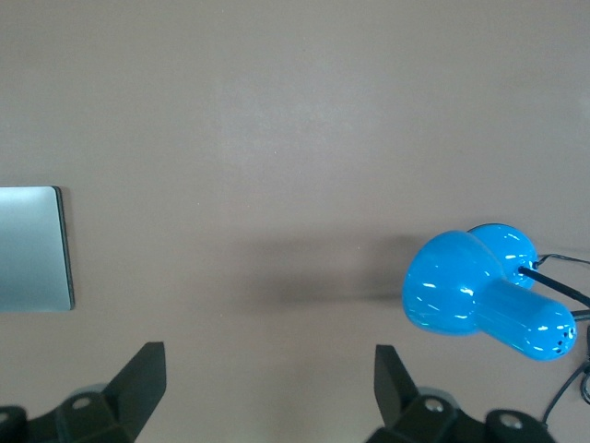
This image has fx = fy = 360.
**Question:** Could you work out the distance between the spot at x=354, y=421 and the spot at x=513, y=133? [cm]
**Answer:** Somewhere around 54.4 cm.

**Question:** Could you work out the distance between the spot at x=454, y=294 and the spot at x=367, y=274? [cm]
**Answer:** Somewhere around 25.4 cm.

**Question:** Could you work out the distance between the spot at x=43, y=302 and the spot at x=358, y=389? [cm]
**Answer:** Somewhere around 55.7 cm.

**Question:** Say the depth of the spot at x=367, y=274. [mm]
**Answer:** It's roughly 583 mm from the lens.

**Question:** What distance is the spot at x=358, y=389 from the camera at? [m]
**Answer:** The spot at x=358, y=389 sits about 0.614 m away.

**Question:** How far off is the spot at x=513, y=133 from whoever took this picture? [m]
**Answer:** I'd say 0.543 m.

